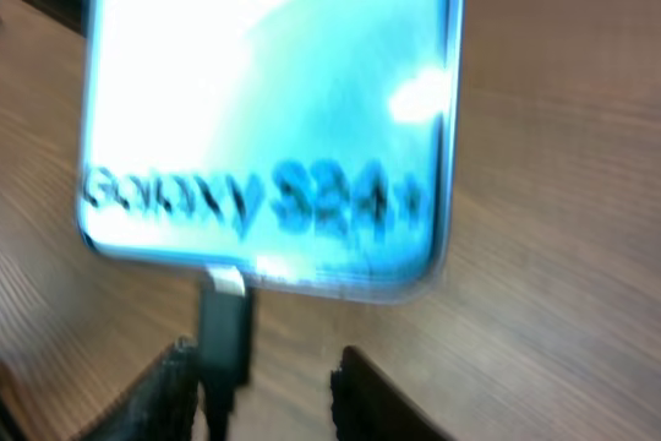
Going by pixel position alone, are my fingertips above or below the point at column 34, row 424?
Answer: The fingertips appear above the point at column 34, row 424 in the image.
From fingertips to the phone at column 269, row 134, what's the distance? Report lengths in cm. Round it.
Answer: I estimate 6 centimeters.
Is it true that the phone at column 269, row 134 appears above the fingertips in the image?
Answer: Yes.
